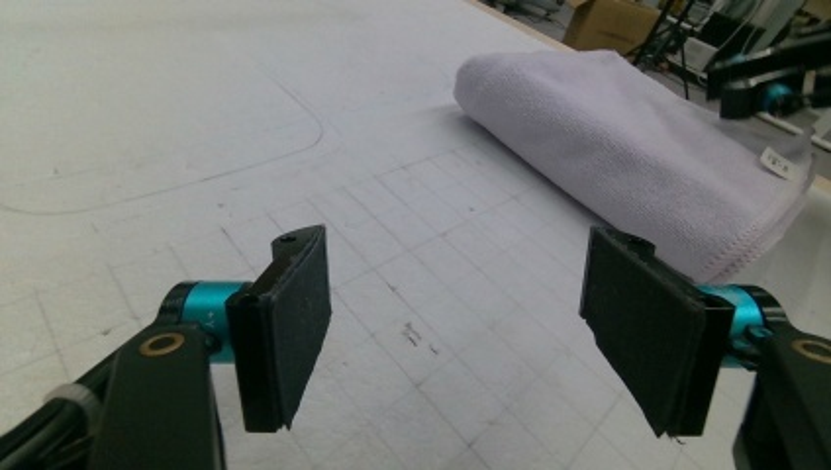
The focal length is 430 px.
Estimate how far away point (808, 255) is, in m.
0.26
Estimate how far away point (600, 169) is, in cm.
22.2
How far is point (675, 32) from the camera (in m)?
2.51
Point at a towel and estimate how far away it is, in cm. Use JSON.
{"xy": [659, 165], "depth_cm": 21.0}
